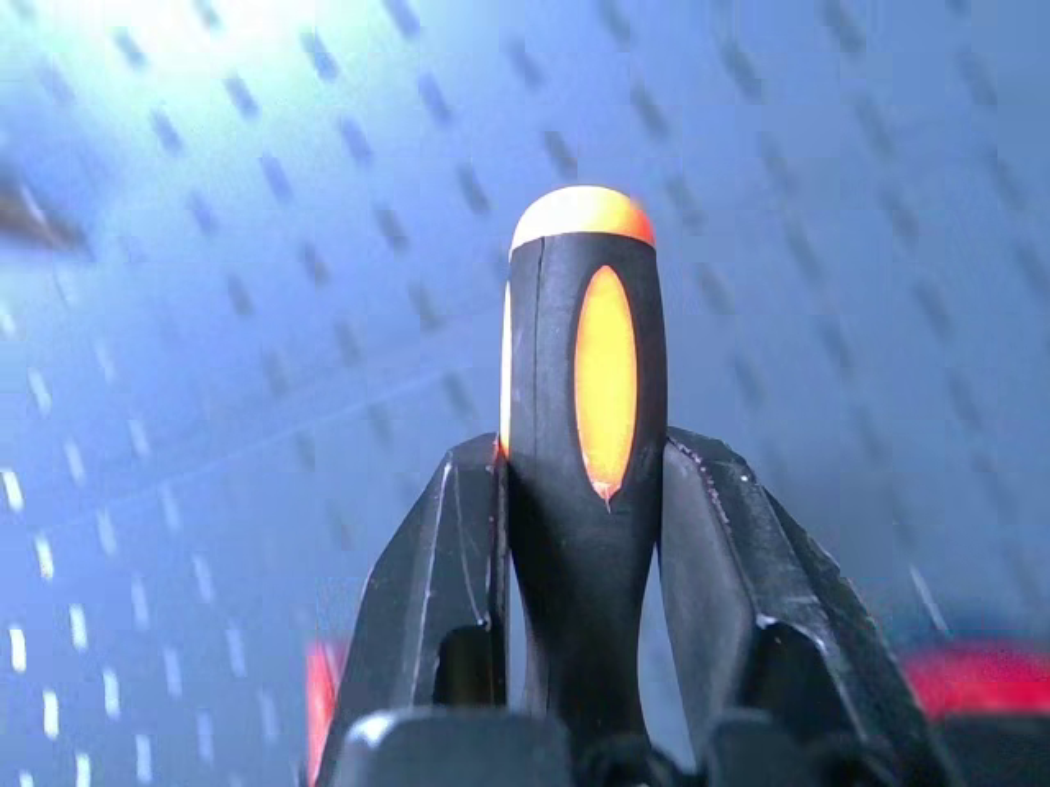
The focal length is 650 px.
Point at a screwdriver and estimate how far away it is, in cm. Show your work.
Location: (583, 410)
Endpoints: (509, 466), (660, 470)
Size in pixels = √((660 - 509)² + (470 - 466)²) = 151 px
True size ≈ 2.0 cm
Depth = focal length · true size / size in pixels = 650 · 2.0 / 151 = 8.6 cm
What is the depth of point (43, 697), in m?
0.205
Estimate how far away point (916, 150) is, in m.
0.158
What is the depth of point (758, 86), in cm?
16.2
